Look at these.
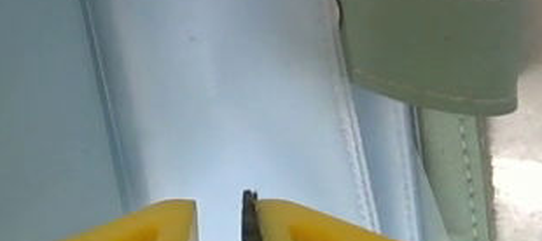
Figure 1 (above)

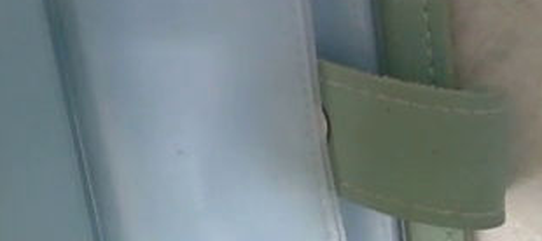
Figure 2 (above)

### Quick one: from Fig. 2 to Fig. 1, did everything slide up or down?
Up.

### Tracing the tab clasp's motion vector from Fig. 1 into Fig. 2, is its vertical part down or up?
Down.

